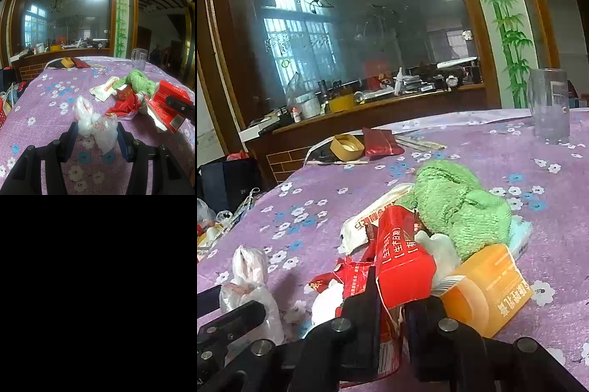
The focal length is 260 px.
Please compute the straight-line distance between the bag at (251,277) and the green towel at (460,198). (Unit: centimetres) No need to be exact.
Approx. 19 cm.
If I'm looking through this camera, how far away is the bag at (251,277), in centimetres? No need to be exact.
Approx. 19 cm.
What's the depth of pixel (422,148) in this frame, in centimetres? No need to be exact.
Approx. 55 cm.
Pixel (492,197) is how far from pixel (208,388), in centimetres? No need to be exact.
Approx. 22 cm.
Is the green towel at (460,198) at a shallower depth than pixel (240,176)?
Yes.
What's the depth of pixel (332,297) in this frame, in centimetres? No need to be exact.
Approx. 14 cm.
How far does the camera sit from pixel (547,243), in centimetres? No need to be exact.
Approx. 22 cm.
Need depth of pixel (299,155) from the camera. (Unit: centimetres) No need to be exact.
Approx. 114 cm.
